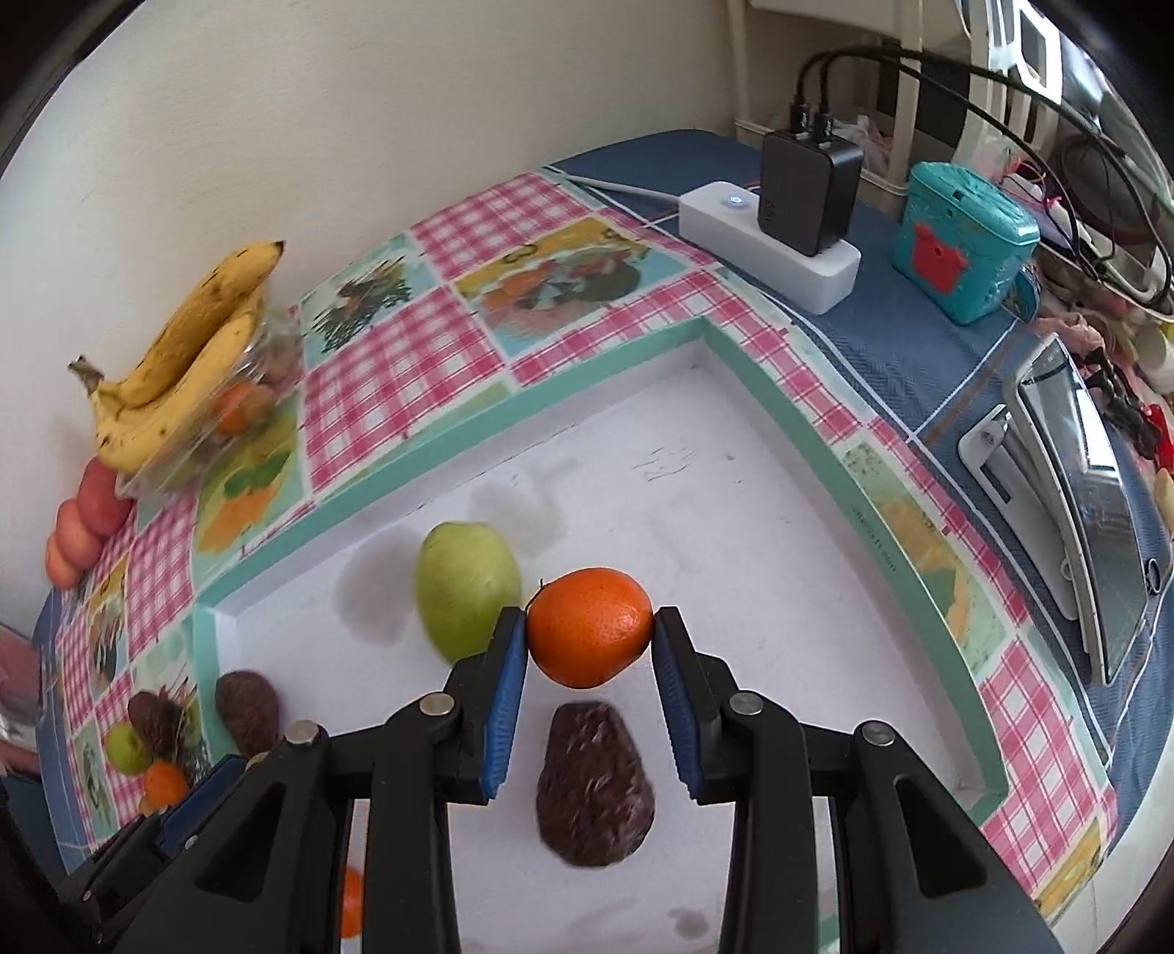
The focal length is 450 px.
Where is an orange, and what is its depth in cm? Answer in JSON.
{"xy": [591, 628], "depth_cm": 10.7}
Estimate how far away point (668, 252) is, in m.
0.24
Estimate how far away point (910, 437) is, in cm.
16.9
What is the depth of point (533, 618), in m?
0.11
